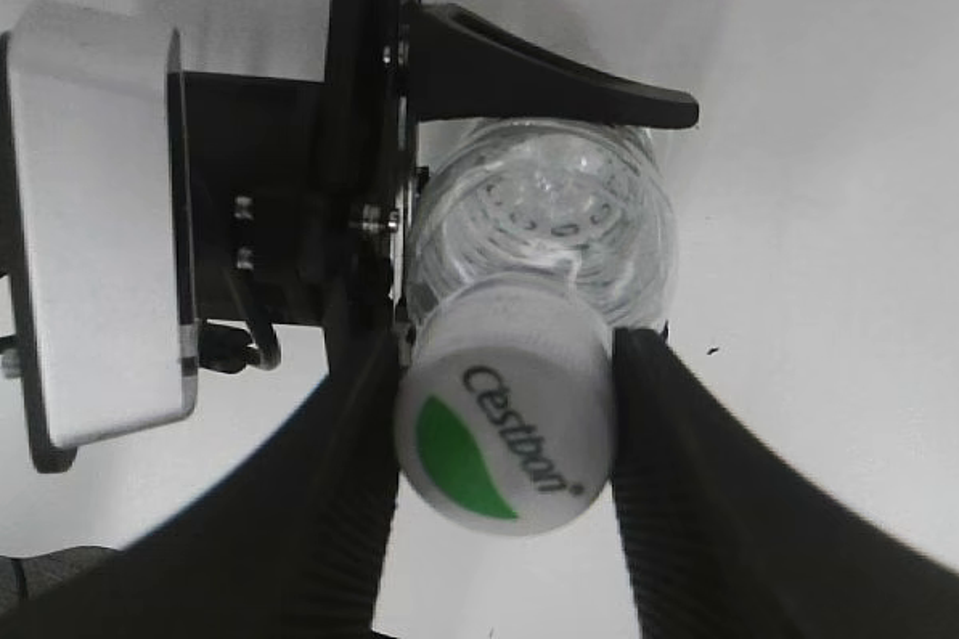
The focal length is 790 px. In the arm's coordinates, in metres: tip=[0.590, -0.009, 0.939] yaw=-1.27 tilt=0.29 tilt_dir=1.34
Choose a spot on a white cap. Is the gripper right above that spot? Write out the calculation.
White cap: pixel (506, 402)
Where the gripper would land: (508, 389)
Gap right in the image ≈ 0.003 m
Gap up in the image ≈ 0.006 m
Image right, in the arm's axes = (cos(yaw), sin(yaw)) = (cos(-1.27), sin(-1.27)) = (0.296, -0.955)
Image up, in the arm's axes = (-sin(yaw), cos(yaw)) = (0.955, 0.296)
Move = gap right × image right + gap up × image up = 0.003 × (0.296, -0.955) + 0.006 × (0.955, 0.296) = (0.007, -0.001) m
Goal = tip + move = (0.590, -0.009) + (0.007, -0.001) = (0.597, -0.010) m
Distance to move = √(0.007² + (-0.001)²) = 0.007 m
Lined up (within 0.02 m)? 0.007 < 0.02, so yes
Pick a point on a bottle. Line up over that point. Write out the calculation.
Bottle: pixel (542, 249)
Where the gripper would land: (508, 389)
Gap right in the image ≈ -0.004 m
Gap up in the image ≈ 0.008 m
Image right, in the arm's axes = (cos(yaw), sin(yaw)) = (cos(-1.27), sin(-1.27)) = (0.296, -0.955)
Image up, in the arm's axes = (-sin(yaw), cos(yaw)) = (0.955, 0.296)
Move = gap right × image right + gap up × image up = -0.004 × (0.296, -0.955) + 0.008 × (0.955, 0.296) = (0.006, 0.006) m
Goal = tip + move = (0.590, -0.009) + (0.006, 0.006) = (0.596, -0.003) m
Distance to move = √(0.006² + 0.006²) = 0.008 m
Lined up already (within 0.02 m)? 0.008 < 0.02, so yes
